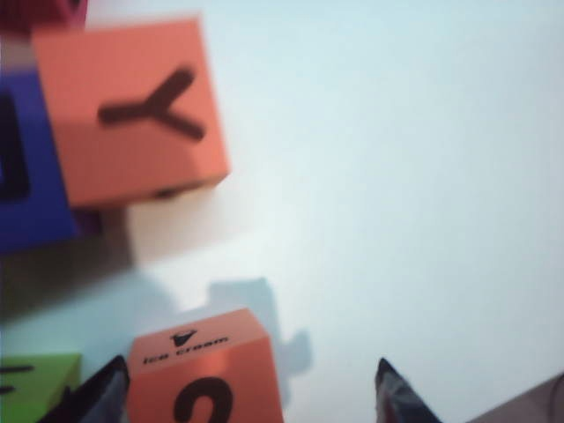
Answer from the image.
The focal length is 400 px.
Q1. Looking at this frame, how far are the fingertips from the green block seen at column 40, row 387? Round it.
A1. 0.08 m

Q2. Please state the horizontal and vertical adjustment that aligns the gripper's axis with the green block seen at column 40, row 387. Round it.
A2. left: 0.07 m, then down: 0.03 m

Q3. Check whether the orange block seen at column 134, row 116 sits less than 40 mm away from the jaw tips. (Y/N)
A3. N

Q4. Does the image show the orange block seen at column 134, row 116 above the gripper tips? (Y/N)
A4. Y

